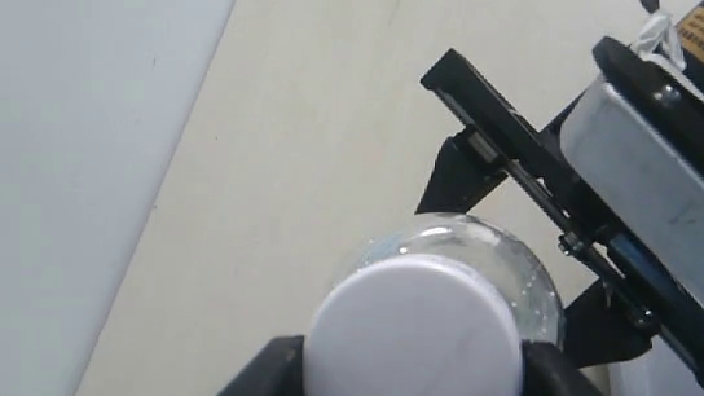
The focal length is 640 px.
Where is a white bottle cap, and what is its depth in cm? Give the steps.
Location: (412, 368)
Endpoints: (304, 371), (522, 371)
Size in pixels = 522 - 304 = 218 px
Physical size ≈ 3.5 cm
Distance = focal length · physical size / size in pixels = 640 · 3.5 / 218 = 10.3 cm
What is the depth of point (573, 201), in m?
0.23
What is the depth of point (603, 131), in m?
0.16
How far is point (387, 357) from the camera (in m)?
0.10
